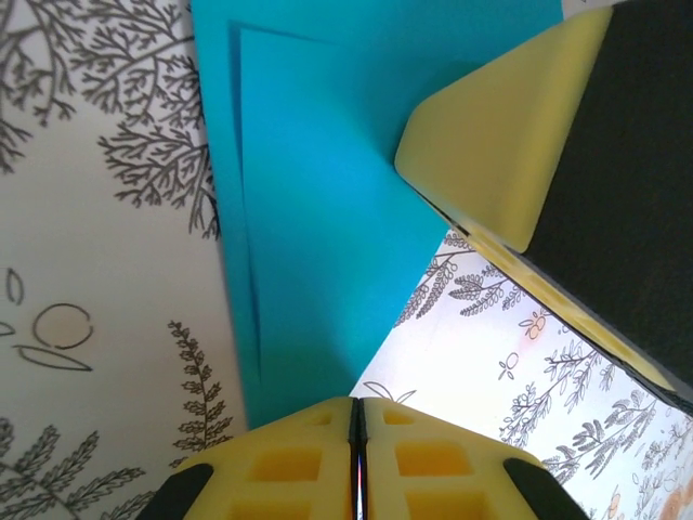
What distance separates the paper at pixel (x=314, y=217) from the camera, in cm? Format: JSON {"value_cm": 8.3}
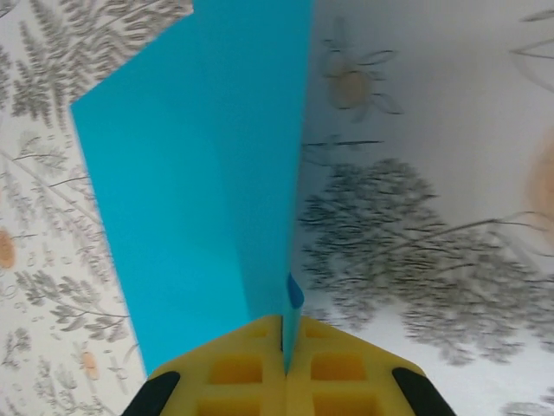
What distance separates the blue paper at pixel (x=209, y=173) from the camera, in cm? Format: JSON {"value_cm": 14.1}
